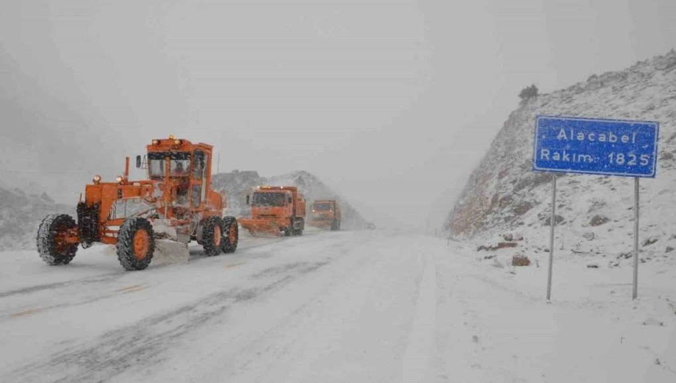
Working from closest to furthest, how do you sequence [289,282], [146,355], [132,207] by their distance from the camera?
[146,355], [289,282], [132,207]

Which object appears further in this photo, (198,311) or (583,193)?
(583,193)

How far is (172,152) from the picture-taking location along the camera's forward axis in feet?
34.4

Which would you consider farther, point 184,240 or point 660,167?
point 660,167

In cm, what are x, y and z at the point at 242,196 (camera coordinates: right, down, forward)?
(-1161, 61, 4397)

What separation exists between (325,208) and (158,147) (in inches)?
872

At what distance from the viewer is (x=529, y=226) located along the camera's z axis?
16172mm

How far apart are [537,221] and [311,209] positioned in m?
20.2

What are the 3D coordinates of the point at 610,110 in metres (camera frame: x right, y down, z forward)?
(15.54, -4.63, 20.53)

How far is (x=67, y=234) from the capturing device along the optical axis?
820cm

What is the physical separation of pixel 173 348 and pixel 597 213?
1500cm

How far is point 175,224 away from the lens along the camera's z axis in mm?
9641

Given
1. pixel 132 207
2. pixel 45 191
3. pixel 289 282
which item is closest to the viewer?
pixel 289 282

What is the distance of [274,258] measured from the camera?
10.4m

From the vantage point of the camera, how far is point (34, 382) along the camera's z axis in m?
2.84

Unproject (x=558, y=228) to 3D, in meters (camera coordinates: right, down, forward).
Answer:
(8.52, 1.45, 13.93)

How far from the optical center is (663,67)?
22.5 meters

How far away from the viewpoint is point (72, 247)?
8352 millimetres

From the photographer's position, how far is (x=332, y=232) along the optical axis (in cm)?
2556

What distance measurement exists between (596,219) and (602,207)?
96cm

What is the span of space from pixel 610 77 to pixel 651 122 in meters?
25.0

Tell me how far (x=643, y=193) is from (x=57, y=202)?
177 ft

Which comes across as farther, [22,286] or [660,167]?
[660,167]
